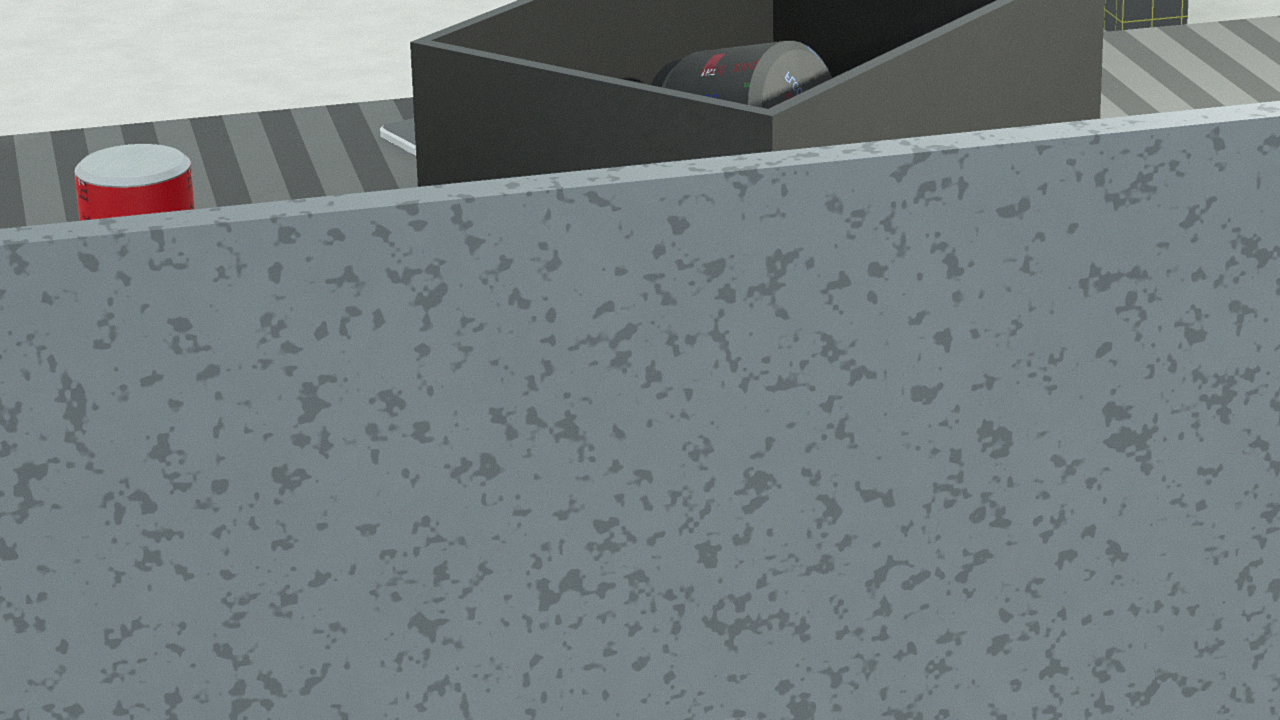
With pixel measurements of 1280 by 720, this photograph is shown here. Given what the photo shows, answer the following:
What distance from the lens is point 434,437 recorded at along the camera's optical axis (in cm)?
134.4

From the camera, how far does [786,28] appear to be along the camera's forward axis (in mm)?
2131

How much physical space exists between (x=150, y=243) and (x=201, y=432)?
8.9cm

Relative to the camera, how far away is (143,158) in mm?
1989

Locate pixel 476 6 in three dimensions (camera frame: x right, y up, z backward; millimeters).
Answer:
(-255, 551, -4815)

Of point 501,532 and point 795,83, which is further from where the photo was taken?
point 795,83

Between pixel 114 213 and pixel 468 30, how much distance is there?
27.1 cm

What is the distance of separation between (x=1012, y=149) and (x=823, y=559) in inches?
8.19

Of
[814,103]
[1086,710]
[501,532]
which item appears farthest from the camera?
[814,103]

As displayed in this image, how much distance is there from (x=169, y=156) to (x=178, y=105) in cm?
243.8

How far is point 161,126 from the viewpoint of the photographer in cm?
239.6

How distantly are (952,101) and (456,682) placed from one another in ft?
2.003

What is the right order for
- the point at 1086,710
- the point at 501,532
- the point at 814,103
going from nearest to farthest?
the point at 501,532 < the point at 1086,710 < the point at 814,103

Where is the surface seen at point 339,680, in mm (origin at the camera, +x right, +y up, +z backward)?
(-134, -143, -1379)

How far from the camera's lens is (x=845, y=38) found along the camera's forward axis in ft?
6.901

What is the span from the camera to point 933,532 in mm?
1420

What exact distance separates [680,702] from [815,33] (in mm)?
798

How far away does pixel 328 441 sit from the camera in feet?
4.375

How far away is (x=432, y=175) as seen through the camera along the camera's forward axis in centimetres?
186.1

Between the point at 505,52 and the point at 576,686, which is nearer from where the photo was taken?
the point at 576,686

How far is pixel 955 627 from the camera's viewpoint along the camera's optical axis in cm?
144.2

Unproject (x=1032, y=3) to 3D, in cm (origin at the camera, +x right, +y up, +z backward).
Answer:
(24.2, 22.0, -190.5)
